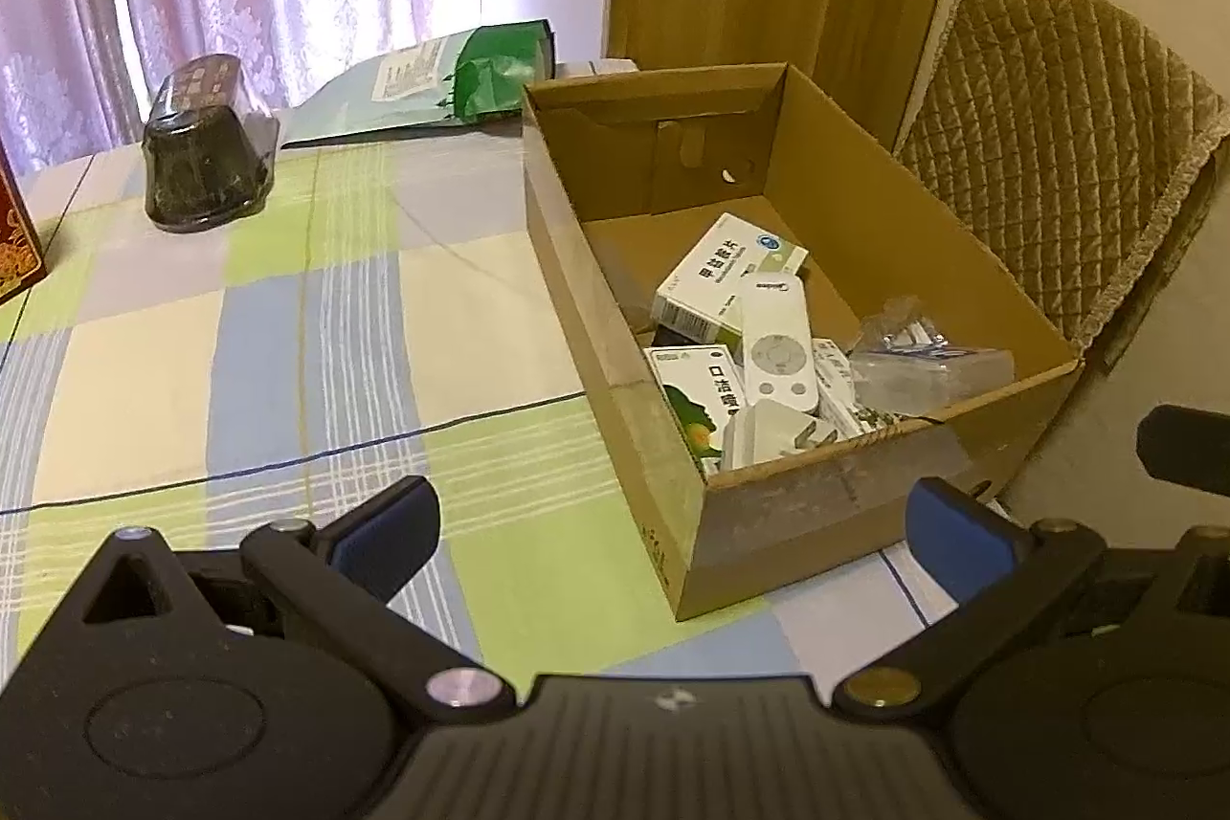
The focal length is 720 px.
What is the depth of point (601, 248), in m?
0.51
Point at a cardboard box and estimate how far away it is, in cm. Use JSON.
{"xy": [635, 163], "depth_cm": 53.6}
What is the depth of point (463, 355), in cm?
45.2
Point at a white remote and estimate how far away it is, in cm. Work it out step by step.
Location: (773, 305)
Edge pixels: (741, 346), (810, 339)
Span in the image = √((810 − 741)² + (346 − 339)²) = 69 px
Actual span ≈ 4.1 cm
Distance from the camera = focal length × actual span / span in the image = 720 × 4.1 / 69 = 42.8 cm
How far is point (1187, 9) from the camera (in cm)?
57.5
